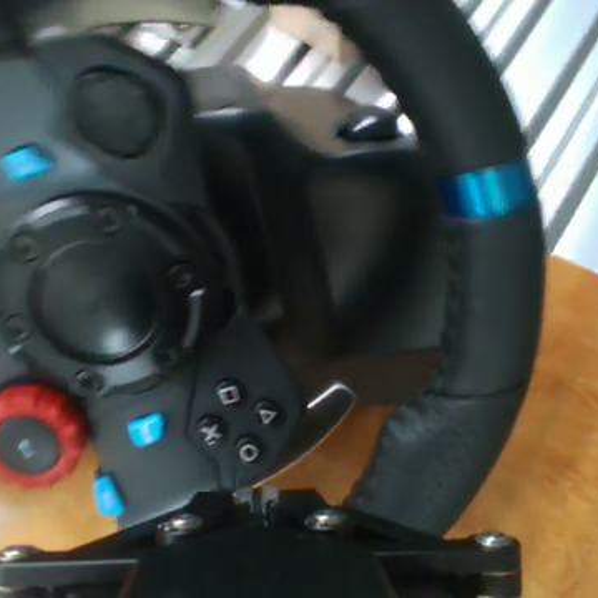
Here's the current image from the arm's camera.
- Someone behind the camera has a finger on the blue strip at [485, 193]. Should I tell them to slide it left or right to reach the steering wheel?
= left
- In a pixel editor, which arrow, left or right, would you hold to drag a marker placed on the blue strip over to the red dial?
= left
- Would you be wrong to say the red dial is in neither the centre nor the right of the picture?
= no
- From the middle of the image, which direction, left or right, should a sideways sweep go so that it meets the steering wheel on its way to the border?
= left
